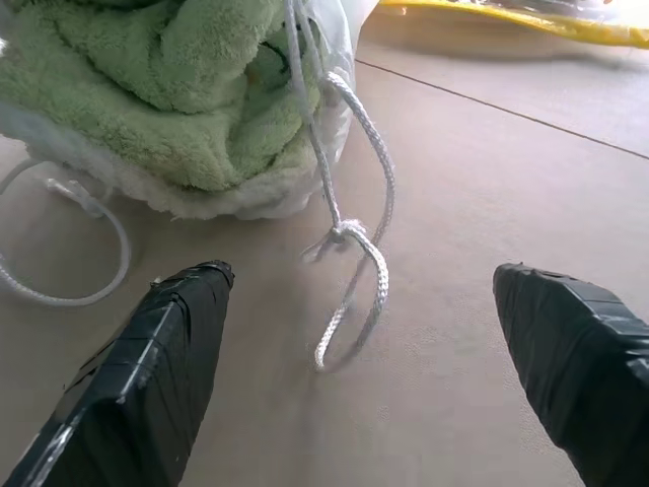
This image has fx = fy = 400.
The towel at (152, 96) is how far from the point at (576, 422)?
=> Estimated: 12.6 centimetres.
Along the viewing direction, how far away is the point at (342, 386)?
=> It's roughly 12.6 centimetres from the lens.
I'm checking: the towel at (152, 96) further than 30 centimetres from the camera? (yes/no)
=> no
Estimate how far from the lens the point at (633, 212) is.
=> 16.7 centimetres.
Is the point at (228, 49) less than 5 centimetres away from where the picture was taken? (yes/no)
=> no
